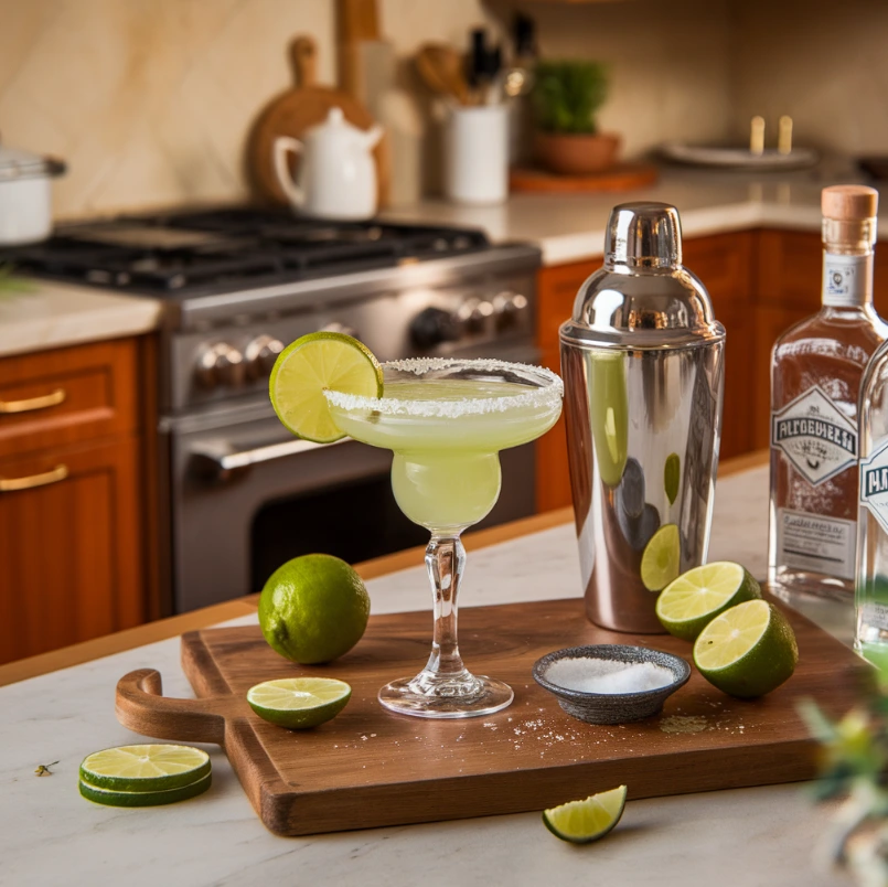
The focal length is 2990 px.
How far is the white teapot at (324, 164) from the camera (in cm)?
322.5
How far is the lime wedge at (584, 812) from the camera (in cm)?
137.0
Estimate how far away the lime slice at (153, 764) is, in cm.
140.6
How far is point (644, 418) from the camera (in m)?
1.578
